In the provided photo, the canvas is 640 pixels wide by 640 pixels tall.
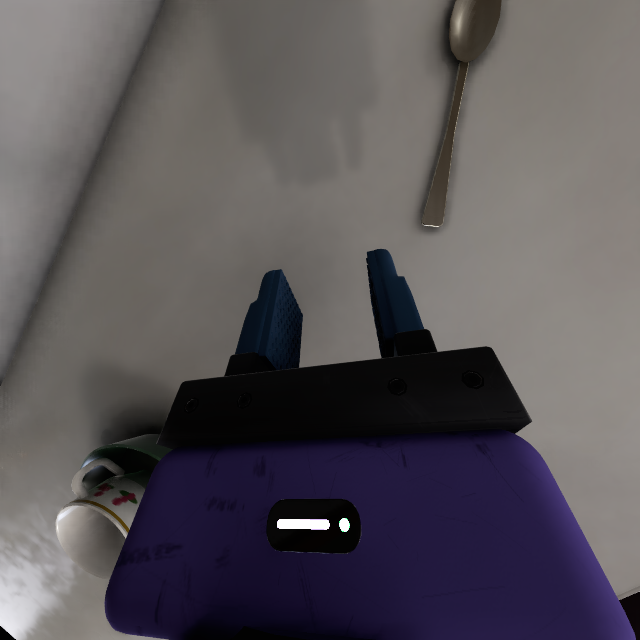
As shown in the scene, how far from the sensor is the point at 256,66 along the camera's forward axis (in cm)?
17.4

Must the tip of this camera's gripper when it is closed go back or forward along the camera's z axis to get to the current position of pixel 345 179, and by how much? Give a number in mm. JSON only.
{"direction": "forward", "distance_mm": 49}

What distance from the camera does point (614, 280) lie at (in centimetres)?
16.2

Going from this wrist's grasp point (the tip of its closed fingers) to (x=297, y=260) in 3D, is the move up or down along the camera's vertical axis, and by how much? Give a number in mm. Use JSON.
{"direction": "up", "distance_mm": 32}

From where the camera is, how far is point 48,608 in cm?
37.6

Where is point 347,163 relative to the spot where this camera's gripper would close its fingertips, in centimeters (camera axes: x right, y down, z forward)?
(1.5, -10.0, 4.6)

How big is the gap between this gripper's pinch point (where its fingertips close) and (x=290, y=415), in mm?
81

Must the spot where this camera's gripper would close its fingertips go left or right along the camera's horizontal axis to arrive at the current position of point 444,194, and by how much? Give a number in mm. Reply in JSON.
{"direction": "right", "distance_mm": 82}

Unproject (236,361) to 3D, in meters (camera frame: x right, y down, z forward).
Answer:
(-0.030, 0.015, 0.085)

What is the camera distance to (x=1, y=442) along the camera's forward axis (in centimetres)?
31.4

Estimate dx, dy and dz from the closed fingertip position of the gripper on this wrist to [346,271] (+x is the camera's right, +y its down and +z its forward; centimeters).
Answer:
(1.6, -2.2, 6.2)

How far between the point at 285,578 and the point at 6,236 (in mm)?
326

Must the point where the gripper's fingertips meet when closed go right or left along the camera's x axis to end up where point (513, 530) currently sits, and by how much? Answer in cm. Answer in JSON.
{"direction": "right", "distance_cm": 2.7}

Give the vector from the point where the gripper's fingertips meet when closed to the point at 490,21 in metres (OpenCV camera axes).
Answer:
(0.099, -0.165, 0.014)

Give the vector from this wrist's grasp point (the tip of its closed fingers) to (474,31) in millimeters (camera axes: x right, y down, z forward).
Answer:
(91, -163, 17)

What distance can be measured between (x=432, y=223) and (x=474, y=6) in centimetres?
12.7

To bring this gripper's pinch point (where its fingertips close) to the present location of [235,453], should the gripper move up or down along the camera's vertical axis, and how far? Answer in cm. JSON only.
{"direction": "down", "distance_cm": 5.2}

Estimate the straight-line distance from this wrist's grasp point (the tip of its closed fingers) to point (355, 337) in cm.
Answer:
8.2

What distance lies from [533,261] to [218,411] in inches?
8.60

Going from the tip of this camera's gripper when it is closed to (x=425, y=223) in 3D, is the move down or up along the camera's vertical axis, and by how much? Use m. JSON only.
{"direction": "up", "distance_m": 0.053}
